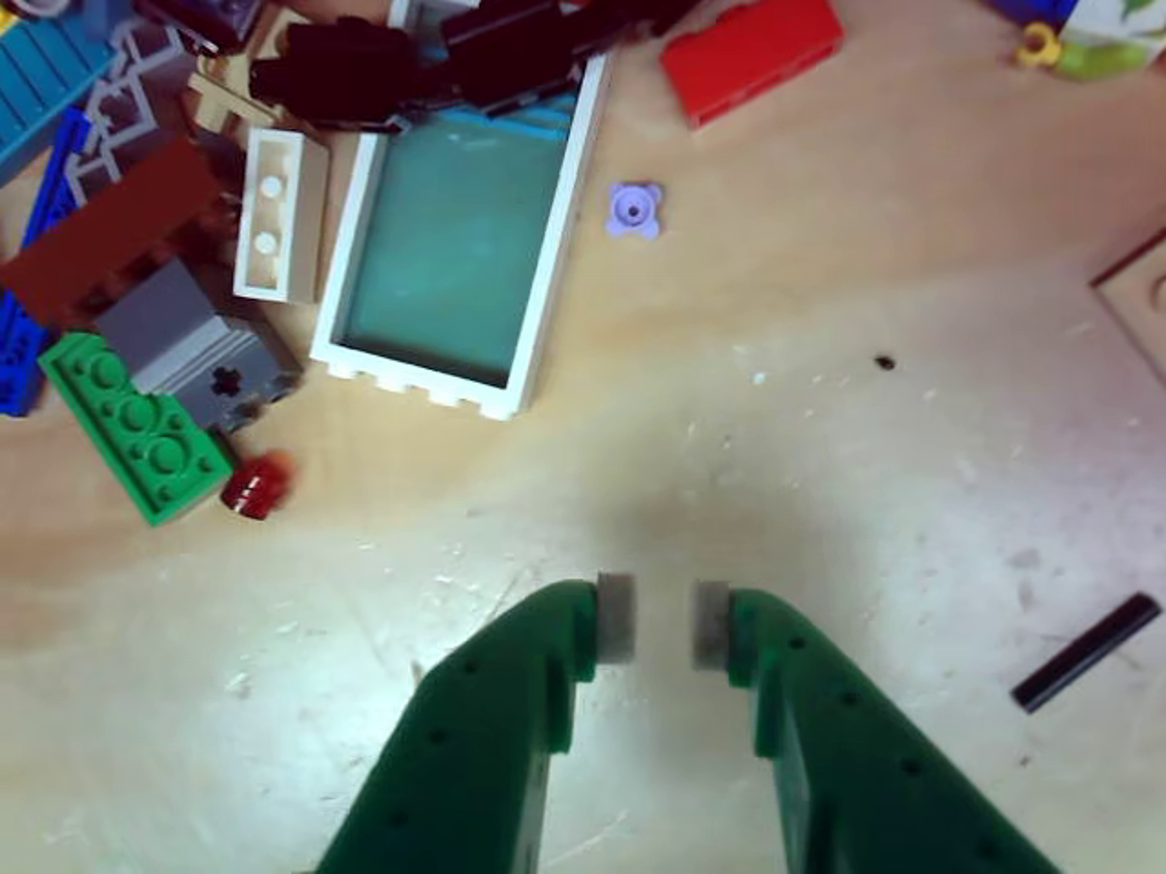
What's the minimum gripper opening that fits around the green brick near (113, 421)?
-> 0.025 metres.
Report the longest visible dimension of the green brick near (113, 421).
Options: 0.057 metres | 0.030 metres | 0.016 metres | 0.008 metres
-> 0.057 metres
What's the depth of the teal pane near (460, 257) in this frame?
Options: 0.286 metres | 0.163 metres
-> 0.163 metres
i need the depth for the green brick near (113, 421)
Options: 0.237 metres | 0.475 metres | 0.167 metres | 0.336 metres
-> 0.167 metres
